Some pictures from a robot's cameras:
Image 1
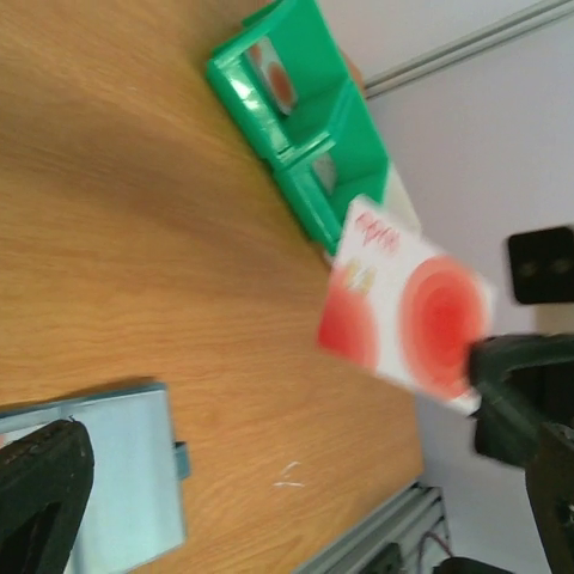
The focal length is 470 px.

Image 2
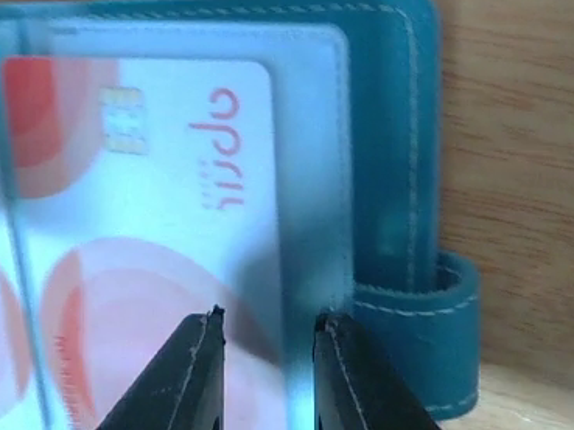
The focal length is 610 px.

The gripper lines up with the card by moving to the left.
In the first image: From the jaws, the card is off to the right as seen in the photo.
